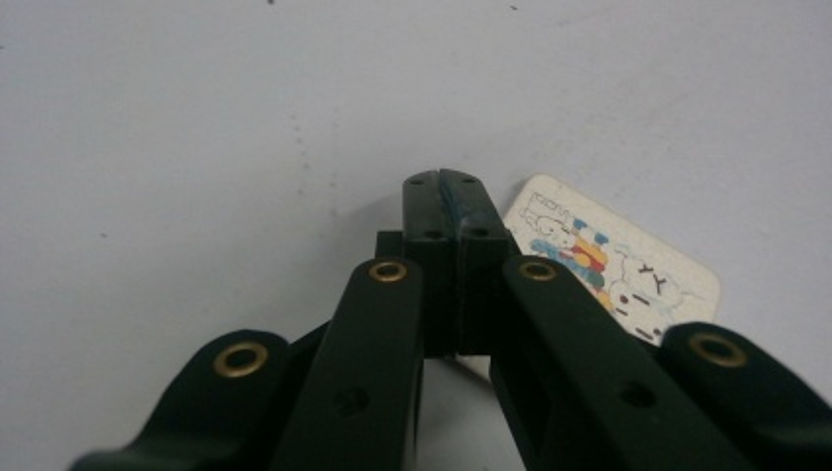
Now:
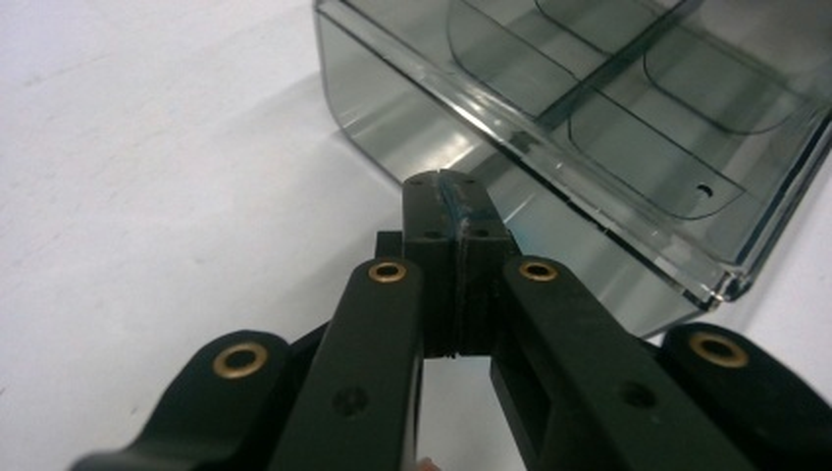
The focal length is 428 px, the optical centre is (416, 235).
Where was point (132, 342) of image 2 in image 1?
[728, 297]
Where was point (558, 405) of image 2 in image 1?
on the gripper
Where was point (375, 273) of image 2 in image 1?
on the gripper
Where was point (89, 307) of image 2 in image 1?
[681, 253]
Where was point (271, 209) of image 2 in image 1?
[805, 198]
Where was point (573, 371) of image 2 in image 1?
on the gripper
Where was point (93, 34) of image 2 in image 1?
out of view
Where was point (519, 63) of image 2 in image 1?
out of view
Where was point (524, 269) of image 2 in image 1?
on the gripper
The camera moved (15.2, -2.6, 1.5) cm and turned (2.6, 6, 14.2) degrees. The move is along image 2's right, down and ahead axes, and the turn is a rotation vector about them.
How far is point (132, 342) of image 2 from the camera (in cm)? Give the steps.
Match in image 1: (728, 297)
Lens distortion: small
With the camera's turn undone = (728, 297) rotated by (-2.6, -6, -14.2) degrees = (673, 244)
Disparity in x = 673 - 132 = 541 px
Pixels from centre = 673 - 416 = 257 px
Depth = (focal length * move right - pixels from centre * move ahead) / disparity = (428 * 15.2 - 257 * 1.5) / 541 = (6505.6 - 385.5) / 541 = 6120.1 / 541 = 11.3 cm
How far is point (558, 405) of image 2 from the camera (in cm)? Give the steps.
Match in image 1: it moves with the camera, so can't triangulate
Depth by eye ≈ 5.8 cm
